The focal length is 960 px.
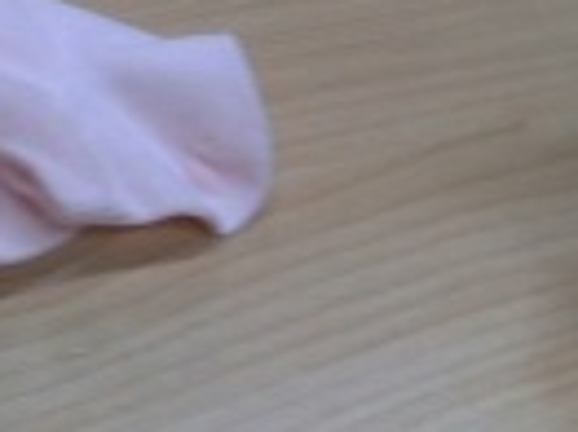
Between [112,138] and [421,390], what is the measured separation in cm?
9.1

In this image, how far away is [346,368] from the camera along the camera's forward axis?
223 millimetres

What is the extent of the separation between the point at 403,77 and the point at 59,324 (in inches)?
5.90

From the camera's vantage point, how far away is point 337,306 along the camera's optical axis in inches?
9.24

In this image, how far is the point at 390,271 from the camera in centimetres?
24.9

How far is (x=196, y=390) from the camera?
0.675 ft

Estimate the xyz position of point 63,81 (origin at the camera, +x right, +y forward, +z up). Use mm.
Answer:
(-56, 231, 33)

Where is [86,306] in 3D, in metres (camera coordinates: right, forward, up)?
(-0.045, 0.210, -0.020)

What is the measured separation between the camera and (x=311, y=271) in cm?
24.0

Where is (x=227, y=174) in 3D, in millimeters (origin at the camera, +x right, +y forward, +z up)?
(-16, 242, 11)

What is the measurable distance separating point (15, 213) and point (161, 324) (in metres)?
0.041

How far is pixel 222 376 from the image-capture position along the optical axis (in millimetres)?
210

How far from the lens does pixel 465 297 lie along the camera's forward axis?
251 millimetres

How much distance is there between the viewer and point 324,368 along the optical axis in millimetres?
221

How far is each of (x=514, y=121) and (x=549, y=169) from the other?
0.021m

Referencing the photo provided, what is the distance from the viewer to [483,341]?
242mm
